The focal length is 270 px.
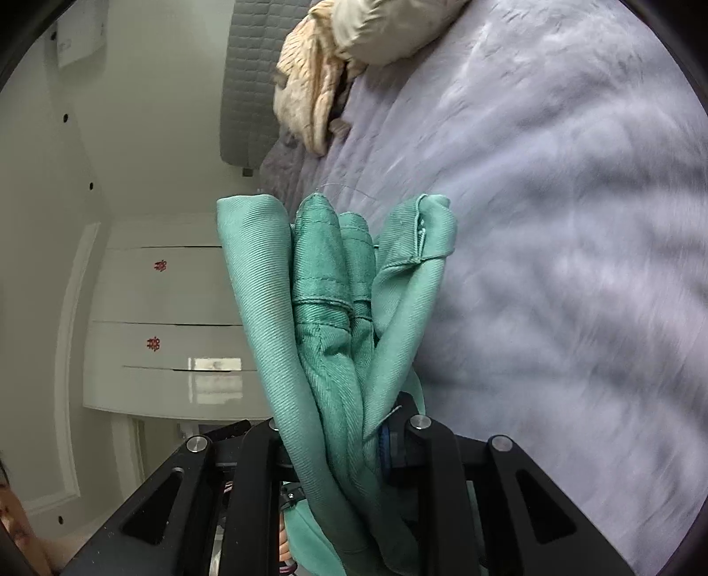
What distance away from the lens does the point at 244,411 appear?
2.001 metres

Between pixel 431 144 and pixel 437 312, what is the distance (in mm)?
176

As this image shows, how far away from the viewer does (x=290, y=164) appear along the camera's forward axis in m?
1.276

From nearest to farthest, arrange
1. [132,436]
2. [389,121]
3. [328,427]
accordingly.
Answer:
[328,427], [389,121], [132,436]

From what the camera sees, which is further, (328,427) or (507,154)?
(507,154)

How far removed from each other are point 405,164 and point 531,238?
0.684 ft

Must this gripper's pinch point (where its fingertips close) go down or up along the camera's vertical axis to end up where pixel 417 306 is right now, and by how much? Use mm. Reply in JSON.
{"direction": "up", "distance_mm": 35}

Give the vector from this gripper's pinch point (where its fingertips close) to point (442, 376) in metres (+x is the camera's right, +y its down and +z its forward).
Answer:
(0.075, 0.025, 0.088)

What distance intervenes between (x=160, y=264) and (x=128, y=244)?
464mm

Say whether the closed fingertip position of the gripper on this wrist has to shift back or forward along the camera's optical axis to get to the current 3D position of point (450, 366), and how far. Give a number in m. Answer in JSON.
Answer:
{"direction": "forward", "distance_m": 0.080}

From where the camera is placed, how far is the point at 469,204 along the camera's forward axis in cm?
19.0

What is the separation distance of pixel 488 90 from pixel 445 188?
106 millimetres

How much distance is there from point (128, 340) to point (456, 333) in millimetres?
2518

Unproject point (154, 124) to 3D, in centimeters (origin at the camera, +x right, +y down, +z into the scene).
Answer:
(-141.7, -128.3, 127.6)

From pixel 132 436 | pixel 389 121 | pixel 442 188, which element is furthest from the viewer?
pixel 132 436

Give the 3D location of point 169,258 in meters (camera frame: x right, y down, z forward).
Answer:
(-1.663, -0.404, 2.101)

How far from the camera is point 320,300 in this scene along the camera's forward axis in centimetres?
8.4

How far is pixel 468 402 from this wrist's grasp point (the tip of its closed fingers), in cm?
11.2

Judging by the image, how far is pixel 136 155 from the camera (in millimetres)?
1444

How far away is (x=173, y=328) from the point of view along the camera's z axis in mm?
1954

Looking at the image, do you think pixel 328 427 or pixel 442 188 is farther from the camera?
pixel 442 188

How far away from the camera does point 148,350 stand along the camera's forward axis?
1.808 m

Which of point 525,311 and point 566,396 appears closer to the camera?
point 566,396

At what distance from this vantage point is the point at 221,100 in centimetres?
129.1

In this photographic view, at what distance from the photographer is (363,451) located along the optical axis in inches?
3.00

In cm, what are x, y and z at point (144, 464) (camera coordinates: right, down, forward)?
(-226.8, 176.5, 198.8)
